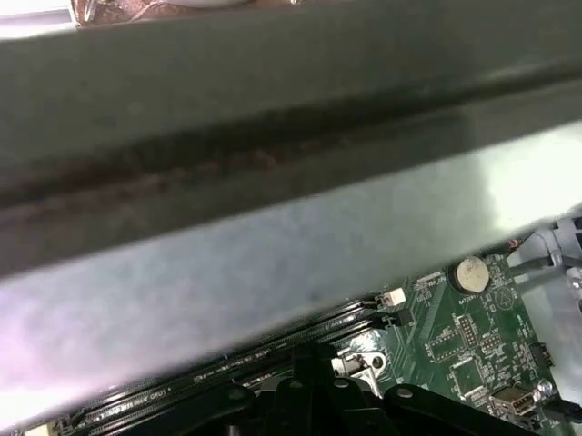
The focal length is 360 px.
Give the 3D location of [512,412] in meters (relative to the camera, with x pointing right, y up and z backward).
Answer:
(0.115, -0.098, -0.184)

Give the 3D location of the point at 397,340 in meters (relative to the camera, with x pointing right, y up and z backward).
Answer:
(0.054, -0.059, -0.179)

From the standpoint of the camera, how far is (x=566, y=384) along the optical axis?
0.21m

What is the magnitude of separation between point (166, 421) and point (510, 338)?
0.607 ft

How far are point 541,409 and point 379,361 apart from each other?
9.8 centimetres

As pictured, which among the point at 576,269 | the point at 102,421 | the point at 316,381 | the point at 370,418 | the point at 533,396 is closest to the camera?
the point at 370,418

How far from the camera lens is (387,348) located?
0.18 m

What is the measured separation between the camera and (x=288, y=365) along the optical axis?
16.4cm

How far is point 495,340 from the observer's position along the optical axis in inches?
7.57

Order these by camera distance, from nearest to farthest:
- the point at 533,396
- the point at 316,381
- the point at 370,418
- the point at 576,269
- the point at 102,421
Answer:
the point at 370,418
the point at 316,381
the point at 102,421
the point at 533,396
the point at 576,269

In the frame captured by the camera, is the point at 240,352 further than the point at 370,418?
Yes

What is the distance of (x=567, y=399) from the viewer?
21.1 centimetres

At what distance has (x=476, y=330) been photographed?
19.1 cm

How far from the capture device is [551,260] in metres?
0.23

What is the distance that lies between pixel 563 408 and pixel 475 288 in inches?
3.02

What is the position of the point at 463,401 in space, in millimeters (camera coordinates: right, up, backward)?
(89, -91, -181)

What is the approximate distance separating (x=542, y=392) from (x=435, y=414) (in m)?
0.14

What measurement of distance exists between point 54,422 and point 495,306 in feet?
0.69

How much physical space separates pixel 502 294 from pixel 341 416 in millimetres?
153

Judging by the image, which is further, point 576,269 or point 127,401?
point 576,269

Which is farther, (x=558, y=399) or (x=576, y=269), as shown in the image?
(x=576, y=269)

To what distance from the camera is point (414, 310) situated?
0.604 feet

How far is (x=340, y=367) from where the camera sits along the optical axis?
165mm
